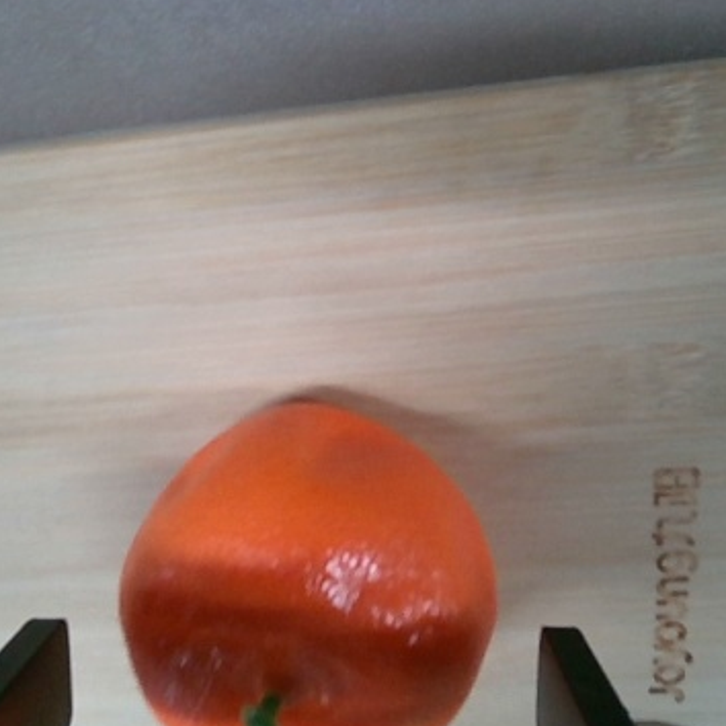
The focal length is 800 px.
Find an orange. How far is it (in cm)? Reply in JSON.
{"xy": [308, 587], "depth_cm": 13.7}
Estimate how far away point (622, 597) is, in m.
0.19
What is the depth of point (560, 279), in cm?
16.5
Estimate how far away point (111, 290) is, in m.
0.17
